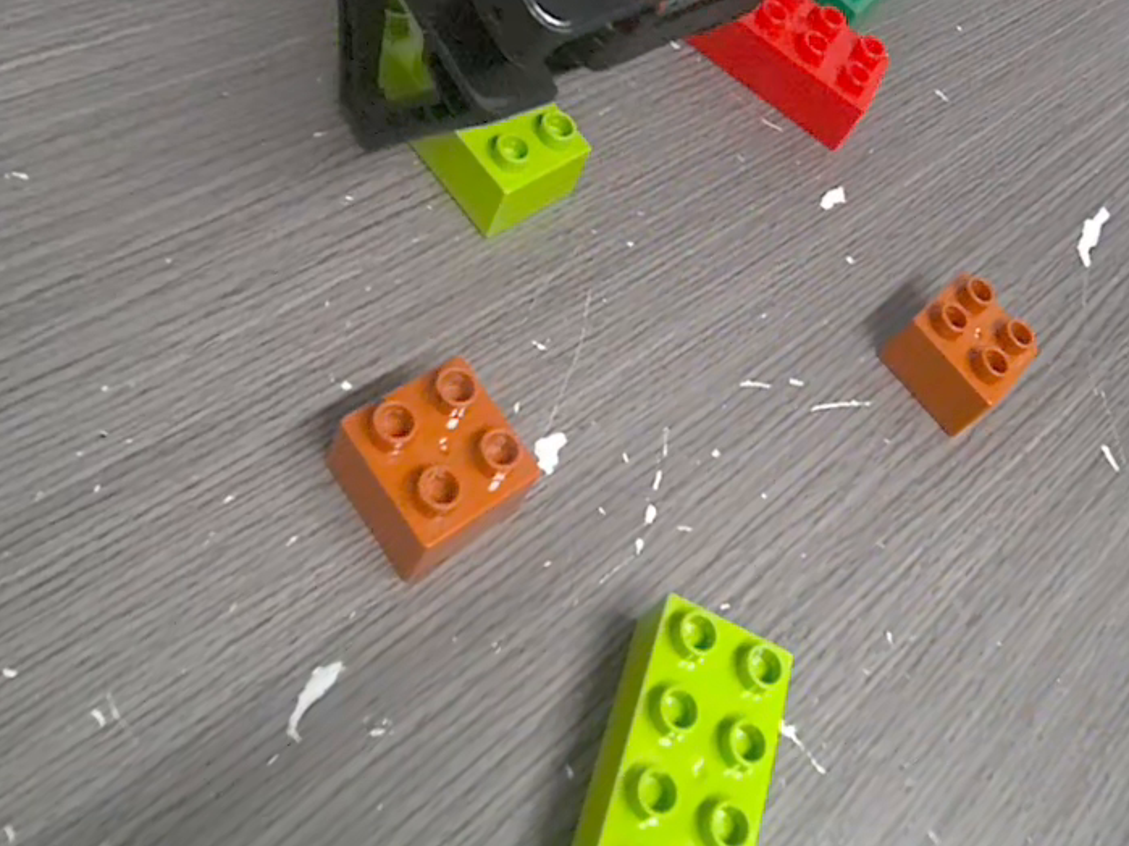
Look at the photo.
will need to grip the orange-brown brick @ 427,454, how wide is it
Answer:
~3.6 centimetres
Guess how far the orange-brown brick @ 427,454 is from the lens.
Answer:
~22.8 centimetres
